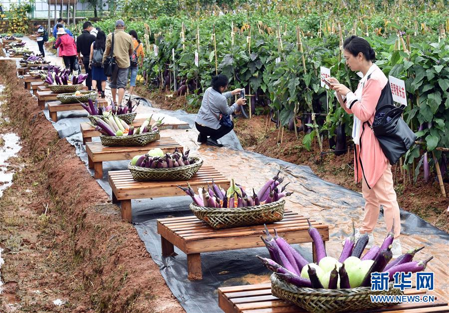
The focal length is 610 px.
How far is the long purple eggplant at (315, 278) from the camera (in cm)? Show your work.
Edges: (307, 264), (318, 288)
True size ≈ 12.0 cm
Apparent size = √((318 − 307)² + (288 − 264)²) = 26 px
Depth = focal length × true size / apparent size = 610 × 12.0 / 26 = 281.5 cm
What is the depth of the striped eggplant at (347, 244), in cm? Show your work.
Edges: (353, 221), (339, 261)
True size ≈ 21.3 cm
Apparent size = √((353 − 339)² + (261 − 221)²) = 42 px
Depth = focal length × true size / apparent size = 610 × 21.3 / 42 = 309.4 cm
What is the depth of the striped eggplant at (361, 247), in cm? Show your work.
Edges: (366, 234), (355, 256)
True size ≈ 12.8 cm
Apparent size = √((366 − 355)² + (256 − 234)²) = 25 px
Depth = focal length × true size / apparent size = 610 × 12.8 / 25 = 312.3 cm
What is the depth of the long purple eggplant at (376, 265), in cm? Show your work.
Edges: (389, 248), (363, 286)
True size ≈ 21.6 cm
Apparent size = √((389 − 363)² + (286 − 248)²) = 46 px
Depth = focal length × true size / apparent size = 610 × 21.6 / 46 = 286.4 cm
